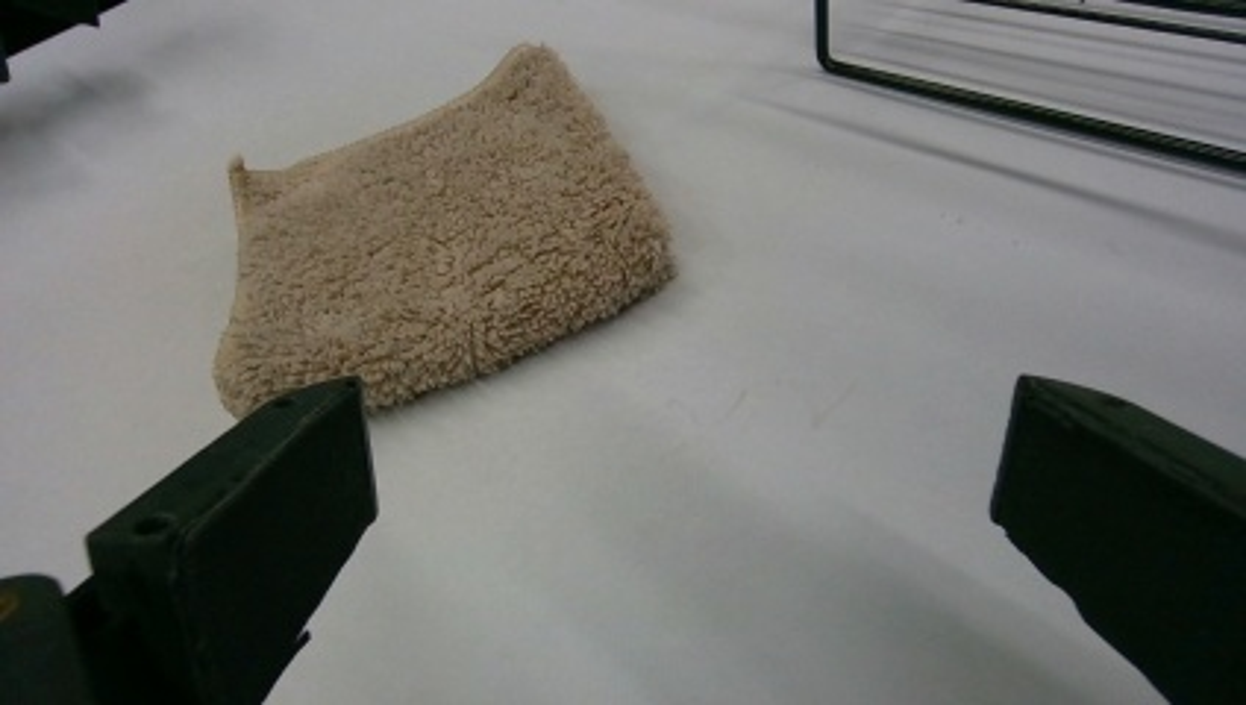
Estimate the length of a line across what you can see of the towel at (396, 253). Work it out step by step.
True size ≈ 13.2 cm
Edge pixels: (230, 320), (629, 161)
Size in pixels = √((629 − 230)² + (320 − 161)²) = 430 px
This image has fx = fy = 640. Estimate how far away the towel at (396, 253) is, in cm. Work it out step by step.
Depth = focal length × true size ÷ size in pixels = 640 × 13.2 ÷ 430 = 19.6 cm
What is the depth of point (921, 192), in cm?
18.4
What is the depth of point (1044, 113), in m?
0.19
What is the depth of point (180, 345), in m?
0.22
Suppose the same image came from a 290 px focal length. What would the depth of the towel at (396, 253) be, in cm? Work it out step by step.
Depth = focal length × true size ÷ size in pixels = 290 × 13.2 ÷ 430 = 8.9 cm
